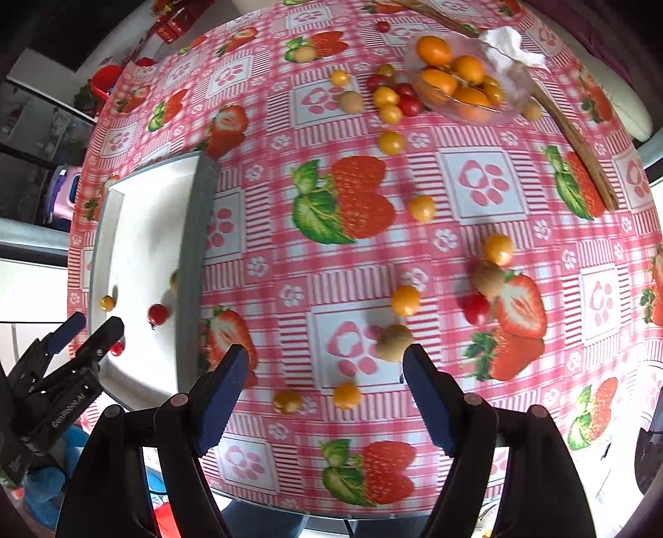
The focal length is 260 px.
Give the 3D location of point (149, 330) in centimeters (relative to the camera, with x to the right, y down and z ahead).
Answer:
(-20.3, 5.5, 24.1)

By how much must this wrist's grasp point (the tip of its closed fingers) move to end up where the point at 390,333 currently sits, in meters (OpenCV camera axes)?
(0.044, -0.002, 0.040)

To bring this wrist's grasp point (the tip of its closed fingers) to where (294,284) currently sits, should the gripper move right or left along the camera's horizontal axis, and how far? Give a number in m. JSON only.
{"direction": "left", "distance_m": 0.026}

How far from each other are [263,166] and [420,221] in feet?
0.508

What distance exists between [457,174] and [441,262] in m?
0.079

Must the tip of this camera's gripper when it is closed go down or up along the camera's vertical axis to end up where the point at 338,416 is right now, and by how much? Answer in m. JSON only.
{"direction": "down", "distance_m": 0.075}

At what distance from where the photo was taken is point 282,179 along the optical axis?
219 mm

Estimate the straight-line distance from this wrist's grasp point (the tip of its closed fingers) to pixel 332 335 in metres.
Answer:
0.069

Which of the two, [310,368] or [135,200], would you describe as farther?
[135,200]

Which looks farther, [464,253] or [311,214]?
[311,214]

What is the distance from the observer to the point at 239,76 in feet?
0.817

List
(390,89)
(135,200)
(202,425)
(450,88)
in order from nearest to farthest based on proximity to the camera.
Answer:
(202,425) < (450,88) < (390,89) < (135,200)

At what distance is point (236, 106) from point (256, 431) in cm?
36.3

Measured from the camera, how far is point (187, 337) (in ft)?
0.684

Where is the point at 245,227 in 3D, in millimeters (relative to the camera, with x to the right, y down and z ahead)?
(-74, -51, 225)

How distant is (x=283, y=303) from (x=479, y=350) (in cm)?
16.5

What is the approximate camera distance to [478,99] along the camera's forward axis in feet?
0.478

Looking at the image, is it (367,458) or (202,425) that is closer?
(202,425)

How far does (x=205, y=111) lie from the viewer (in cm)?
25.8

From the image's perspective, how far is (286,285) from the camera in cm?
21.0

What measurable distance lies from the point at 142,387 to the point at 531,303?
427 mm

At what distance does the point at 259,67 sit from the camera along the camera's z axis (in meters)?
0.245

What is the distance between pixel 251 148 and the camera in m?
0.231

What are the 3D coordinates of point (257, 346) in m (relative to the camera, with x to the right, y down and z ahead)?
(-0.059, 0.056, 0.213)

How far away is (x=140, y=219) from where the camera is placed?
26.3 centimetres

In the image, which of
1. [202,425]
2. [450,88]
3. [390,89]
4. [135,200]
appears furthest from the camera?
[135,200]

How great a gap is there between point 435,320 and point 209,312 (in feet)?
0.658
